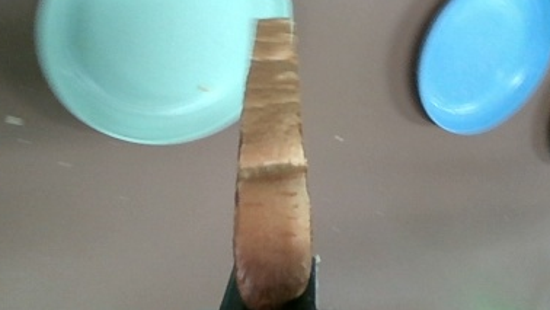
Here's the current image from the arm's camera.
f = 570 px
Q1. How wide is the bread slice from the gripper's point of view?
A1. 1.6 cm

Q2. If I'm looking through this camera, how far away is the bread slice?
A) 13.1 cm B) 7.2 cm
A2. A

